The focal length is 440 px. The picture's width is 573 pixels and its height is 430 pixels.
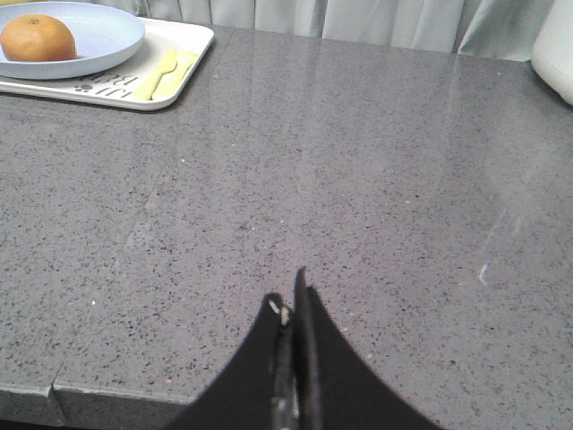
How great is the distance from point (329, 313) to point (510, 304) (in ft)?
0.441

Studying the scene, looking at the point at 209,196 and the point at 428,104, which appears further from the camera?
the point at 428,104

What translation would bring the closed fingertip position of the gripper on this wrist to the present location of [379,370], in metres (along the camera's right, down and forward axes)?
(0.055, 0.068, 0.152)

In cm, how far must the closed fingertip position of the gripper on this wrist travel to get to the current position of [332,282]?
20.7

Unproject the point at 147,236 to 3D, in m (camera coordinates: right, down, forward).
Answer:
(-0.104, 0.025, 0.336)

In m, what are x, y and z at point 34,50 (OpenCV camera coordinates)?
(-0.265, -0.164, 0.473)

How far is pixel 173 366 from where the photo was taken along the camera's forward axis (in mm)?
257

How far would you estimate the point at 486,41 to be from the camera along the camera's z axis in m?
0.732

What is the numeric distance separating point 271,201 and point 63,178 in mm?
179

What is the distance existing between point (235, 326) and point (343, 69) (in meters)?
0.464

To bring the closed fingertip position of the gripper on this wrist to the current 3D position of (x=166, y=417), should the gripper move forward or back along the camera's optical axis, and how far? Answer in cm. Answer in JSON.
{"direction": "forward", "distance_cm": 13.3}

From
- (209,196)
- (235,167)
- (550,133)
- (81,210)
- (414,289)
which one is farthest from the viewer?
(550,133)

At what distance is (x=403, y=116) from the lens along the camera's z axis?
541mm

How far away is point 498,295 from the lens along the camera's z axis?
0.326 m

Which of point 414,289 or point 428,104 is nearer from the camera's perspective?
point 414,289

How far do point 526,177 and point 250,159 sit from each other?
285 millimetres

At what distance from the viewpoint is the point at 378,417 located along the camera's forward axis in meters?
0.063

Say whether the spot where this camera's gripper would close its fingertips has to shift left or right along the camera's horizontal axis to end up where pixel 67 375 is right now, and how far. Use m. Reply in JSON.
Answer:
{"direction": "left", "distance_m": 0.123}

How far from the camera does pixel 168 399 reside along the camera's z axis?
0.243 m

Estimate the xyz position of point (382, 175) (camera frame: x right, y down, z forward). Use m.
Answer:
(0.098, -0.029, 0.434)

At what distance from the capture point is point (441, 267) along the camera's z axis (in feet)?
1.126

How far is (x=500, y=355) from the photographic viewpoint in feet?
0.938

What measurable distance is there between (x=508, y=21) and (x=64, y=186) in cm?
70.4

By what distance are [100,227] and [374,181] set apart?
0.808 feet

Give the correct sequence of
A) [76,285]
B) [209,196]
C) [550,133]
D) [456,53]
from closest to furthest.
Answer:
1. [76,285]
2. [209,196]
3. [550,133]
4. [456,53]

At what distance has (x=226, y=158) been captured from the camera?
430 mm

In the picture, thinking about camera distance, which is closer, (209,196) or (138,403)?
(138,403)
